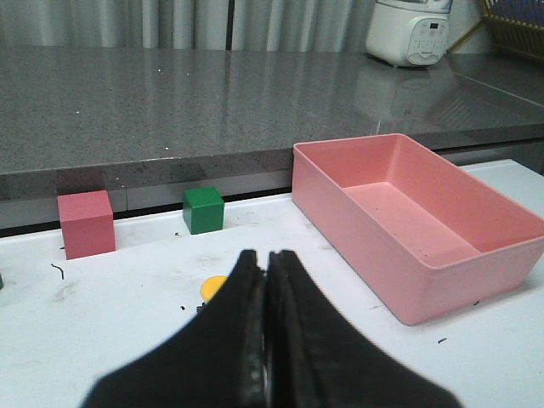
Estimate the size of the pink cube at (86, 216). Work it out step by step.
Real span ≈ 8.1 cm
Opposite edges: (83, 193), (91, 254)
Apparent span = √((91 - 83)² + (254 - 193)²) = 62 px
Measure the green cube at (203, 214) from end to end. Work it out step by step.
Real span ≈ 6.7 cm
Opposite edges: (203, 187), (203, 232)
Apparent span = 232 - 187 = 45 px
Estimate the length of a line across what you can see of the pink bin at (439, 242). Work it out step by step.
Real span ≈ 34.3 cm
Opposite edges: (294, 161), (505, 290)
Apparent span = √((505 - 294)² + (290 - 161)²) = 247 px
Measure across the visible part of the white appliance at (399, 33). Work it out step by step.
Real span ≈ 23.3 cm
Opposite edges: (368, 33), (448, 33)
Apparent span = 448 - 368 = 80 px
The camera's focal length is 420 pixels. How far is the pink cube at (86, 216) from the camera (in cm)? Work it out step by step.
Distance from the camera = focal length × real span / apparent span = 420 × 8.1 / 62 = 54.9 cm
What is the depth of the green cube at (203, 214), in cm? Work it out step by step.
Distance from the camera = focal length × real span / apparent span = 420 × 6.7 / 45 = 62.5 cm
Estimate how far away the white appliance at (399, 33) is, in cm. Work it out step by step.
Distance from the camera = focal length × real span / apparent span = 420 × 23.3 / 80 = 122.3 cm
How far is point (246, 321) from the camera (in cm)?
8.1
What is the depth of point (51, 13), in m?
1.008
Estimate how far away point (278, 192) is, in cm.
73.4
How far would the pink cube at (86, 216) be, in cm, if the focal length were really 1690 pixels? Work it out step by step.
Distance from the camera = focal length × real span / apparent span = 1690 × 8.1 / 62 = 220.8 cm
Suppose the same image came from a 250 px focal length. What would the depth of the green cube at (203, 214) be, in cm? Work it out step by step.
Distance from the camera = focal length × real span / apparent span = 250 × 6.7 / 45 = 37.2 cm
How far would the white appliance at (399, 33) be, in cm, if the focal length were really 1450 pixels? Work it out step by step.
Distance from the camera = focal length × real span / apparent span = 1450 × 23.3 / 80 = 422.3 cm
